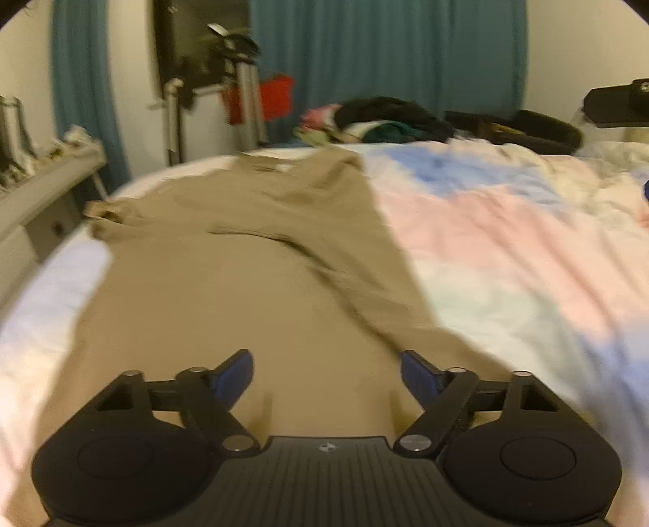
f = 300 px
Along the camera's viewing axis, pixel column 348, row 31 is 4 feet out.
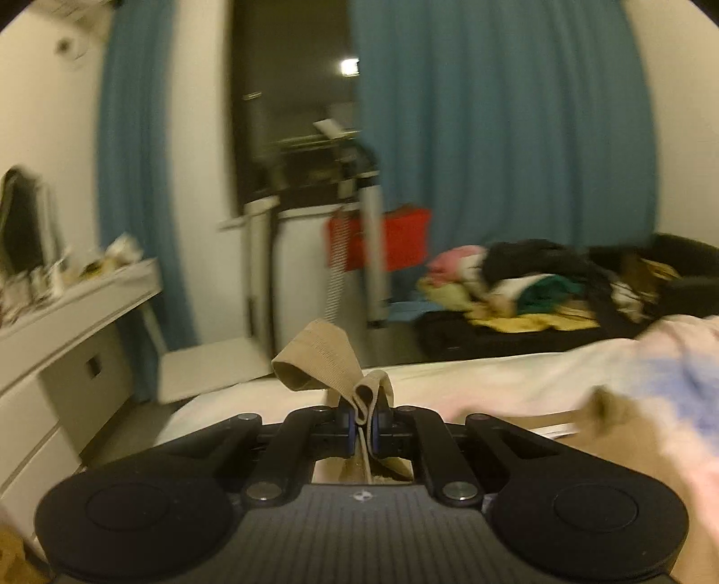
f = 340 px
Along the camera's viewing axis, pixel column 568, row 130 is 4 feet out.
